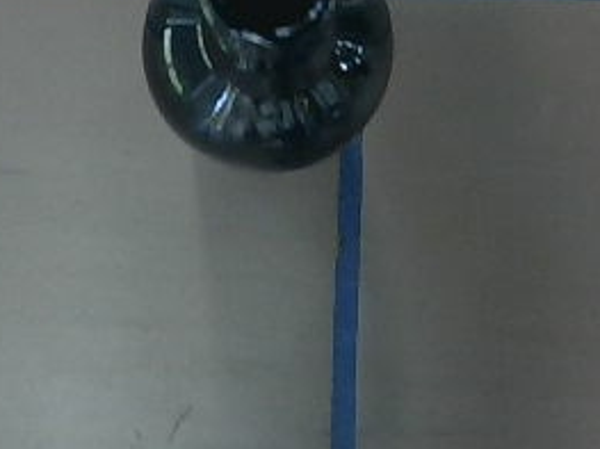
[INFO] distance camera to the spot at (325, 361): 16.2in.
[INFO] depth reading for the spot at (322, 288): 16.2in.
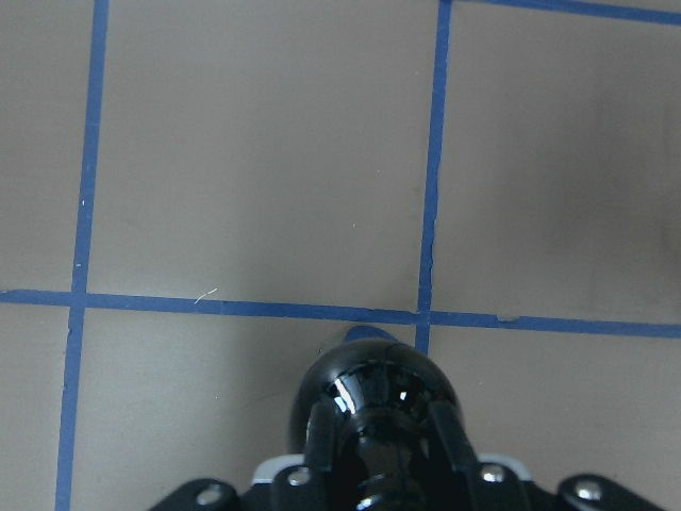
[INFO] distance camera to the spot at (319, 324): 13.9in.
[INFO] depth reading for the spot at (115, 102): 13.6in.
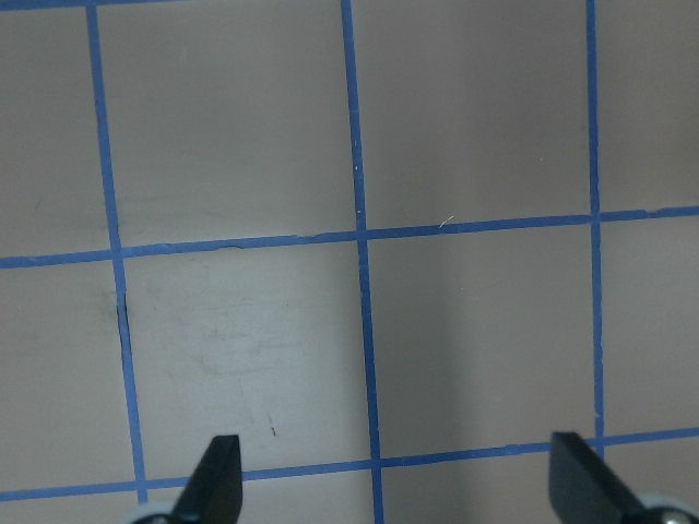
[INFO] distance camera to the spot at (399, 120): 19.7in.
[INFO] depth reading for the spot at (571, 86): 20.0in.
